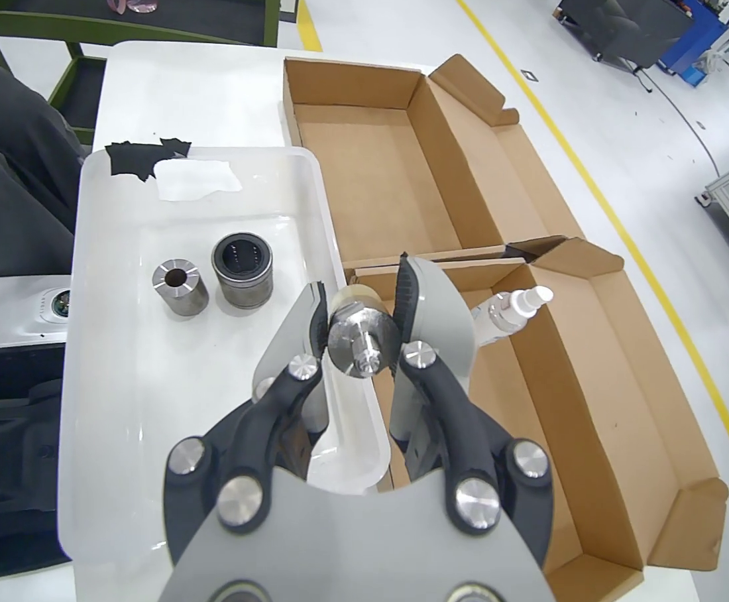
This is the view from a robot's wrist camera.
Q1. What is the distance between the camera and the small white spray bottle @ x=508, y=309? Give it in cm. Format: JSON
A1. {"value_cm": 27.9}

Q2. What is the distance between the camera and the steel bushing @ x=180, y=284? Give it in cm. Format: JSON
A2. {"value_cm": 29.7}

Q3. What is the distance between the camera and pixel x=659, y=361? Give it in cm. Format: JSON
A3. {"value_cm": 43.4}

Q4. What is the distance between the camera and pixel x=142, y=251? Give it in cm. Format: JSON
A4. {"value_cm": 33.4}

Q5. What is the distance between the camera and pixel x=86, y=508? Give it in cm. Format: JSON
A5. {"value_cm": 19.4}

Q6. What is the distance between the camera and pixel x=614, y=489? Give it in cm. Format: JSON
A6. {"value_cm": 28.8}

